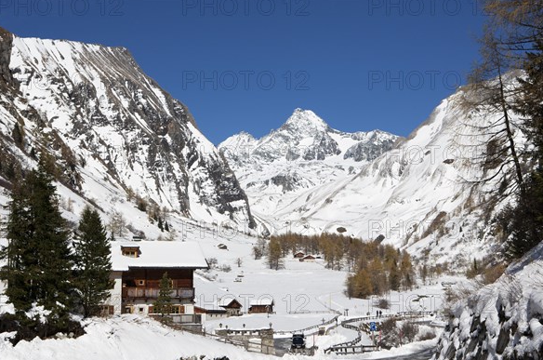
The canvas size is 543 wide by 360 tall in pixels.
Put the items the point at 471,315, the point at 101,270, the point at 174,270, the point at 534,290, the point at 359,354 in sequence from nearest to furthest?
1. the point at 534,290
2. the point at 471,315
3. the point at 101,270
4. the point at 359,354
5. the point at 174,270

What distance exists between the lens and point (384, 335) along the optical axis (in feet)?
216

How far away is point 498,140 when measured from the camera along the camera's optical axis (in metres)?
21.4

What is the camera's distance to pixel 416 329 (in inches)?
2497

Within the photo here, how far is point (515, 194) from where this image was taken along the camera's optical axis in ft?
69.5

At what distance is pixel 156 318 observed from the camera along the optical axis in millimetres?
37660

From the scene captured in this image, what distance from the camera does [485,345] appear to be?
600 inches

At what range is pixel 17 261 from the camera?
1057 inches

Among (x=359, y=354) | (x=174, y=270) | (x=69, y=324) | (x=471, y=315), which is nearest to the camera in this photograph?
(x=471, y=315)

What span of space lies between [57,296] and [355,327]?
53.4 metres

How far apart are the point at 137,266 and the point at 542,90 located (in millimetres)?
45682

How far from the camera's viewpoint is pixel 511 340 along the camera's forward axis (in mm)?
13560

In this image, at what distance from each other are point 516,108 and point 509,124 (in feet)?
9.00

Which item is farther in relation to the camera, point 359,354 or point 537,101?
point 359,354

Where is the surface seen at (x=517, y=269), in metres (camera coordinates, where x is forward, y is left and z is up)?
(19.47, -7.84, -2.85)

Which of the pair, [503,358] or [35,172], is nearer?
[503,358]

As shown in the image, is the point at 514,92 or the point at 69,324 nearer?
the point at 514,92

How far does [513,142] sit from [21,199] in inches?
814

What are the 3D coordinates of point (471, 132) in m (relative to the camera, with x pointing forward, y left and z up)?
(21.54, -7.07, 1.67)

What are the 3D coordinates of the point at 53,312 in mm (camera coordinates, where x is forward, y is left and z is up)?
(26193, 9337, -5654)

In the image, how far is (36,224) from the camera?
27.4 meters

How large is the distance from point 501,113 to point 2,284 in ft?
118

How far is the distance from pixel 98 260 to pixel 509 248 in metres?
22.6
